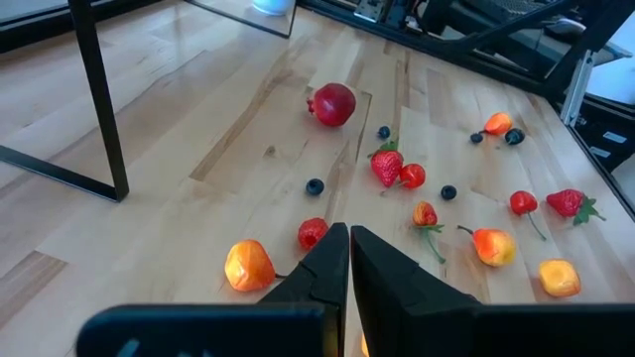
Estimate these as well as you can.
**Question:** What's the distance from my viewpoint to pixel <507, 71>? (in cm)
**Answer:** It's 68 centimeters away.

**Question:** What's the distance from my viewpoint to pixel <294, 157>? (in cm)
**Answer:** It's 33 centimeters away.

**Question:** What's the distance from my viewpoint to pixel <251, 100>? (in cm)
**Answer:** It's 38 centimeters away.

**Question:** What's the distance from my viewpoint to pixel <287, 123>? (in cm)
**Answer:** It's 37 centimeters away.

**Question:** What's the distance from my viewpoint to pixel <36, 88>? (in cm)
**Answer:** It's 31 centimeters away.

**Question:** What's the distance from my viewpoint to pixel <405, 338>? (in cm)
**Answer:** It's 6 centimeters away.

